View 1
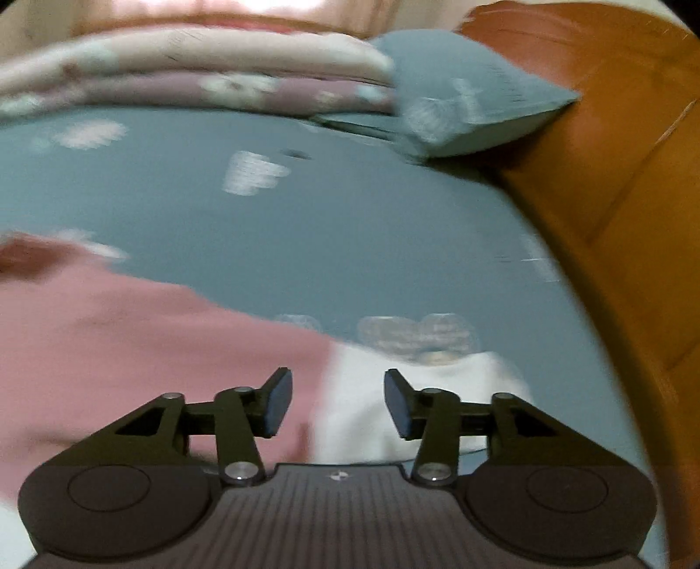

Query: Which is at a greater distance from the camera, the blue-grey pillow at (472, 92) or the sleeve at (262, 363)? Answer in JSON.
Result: {"result": "blue-grey pillow"}
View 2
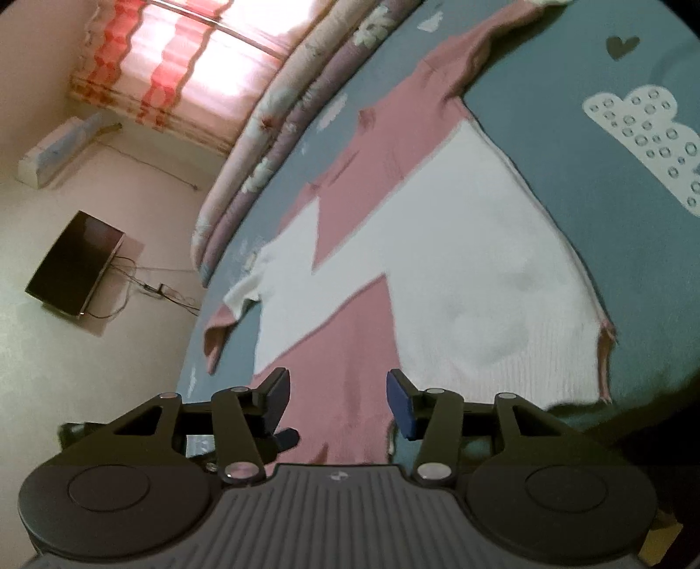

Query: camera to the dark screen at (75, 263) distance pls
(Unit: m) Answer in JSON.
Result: {"result_m": 1.485}
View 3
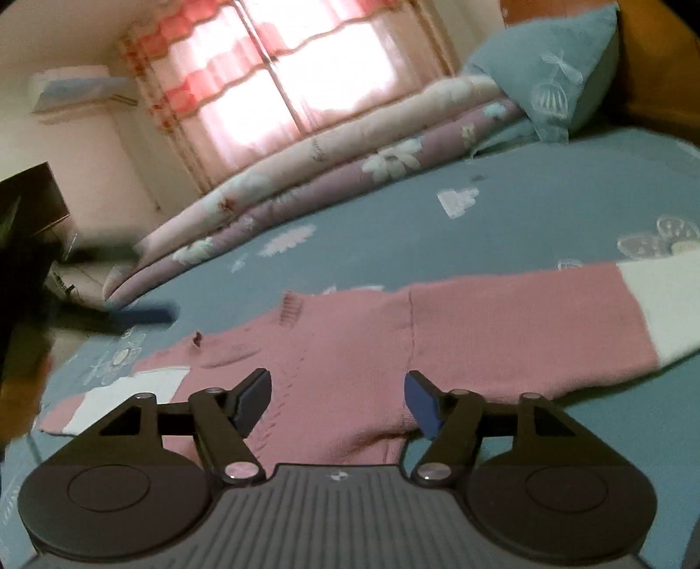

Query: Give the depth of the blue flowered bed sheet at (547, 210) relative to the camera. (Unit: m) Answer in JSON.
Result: {"result_m": 0.330}
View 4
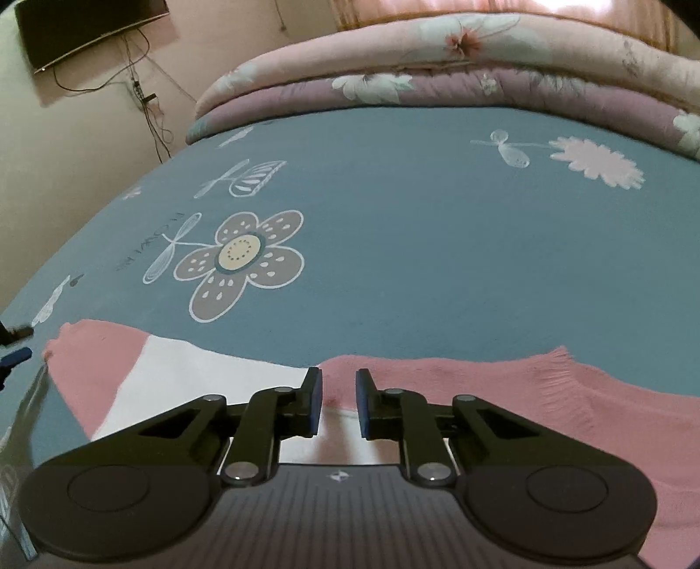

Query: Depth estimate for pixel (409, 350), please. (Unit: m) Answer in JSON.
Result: {"result_m": 0.204}
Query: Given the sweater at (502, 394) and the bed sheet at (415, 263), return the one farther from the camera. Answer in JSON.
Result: {"result": "bed sheet"}
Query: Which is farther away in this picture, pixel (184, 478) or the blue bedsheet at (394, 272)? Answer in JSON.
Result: {"result": "blue bedsheet at (394, 272)"}
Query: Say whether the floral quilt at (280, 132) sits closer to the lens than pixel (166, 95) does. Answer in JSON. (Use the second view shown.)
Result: {"result": true}
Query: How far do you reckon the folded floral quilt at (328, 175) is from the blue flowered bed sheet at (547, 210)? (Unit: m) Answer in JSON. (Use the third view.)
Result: {"result_m": 0.605}
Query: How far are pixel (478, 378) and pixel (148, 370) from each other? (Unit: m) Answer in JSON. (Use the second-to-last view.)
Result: {"result_m": 0.457}
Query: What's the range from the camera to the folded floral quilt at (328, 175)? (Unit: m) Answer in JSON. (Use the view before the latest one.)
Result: {"result_m": 0.817}
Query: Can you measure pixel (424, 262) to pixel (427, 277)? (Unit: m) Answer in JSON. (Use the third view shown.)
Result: {"result_m": 0.036}
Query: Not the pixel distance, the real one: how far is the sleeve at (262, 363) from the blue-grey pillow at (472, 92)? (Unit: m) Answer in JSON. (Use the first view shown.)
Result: {"result_m": 0.605}
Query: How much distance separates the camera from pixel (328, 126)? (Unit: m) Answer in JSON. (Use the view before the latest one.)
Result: {"result_m": 2.036}
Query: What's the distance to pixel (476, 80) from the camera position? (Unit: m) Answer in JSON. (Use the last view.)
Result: {"result_m": 0.475}
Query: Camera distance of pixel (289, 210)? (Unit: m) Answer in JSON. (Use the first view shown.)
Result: {"result_m": 0.326}
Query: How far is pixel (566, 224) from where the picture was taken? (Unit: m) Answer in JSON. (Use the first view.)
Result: {"result_m": 0.446}
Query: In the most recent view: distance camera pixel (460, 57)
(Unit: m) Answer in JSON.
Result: {"result_m": 0.459}
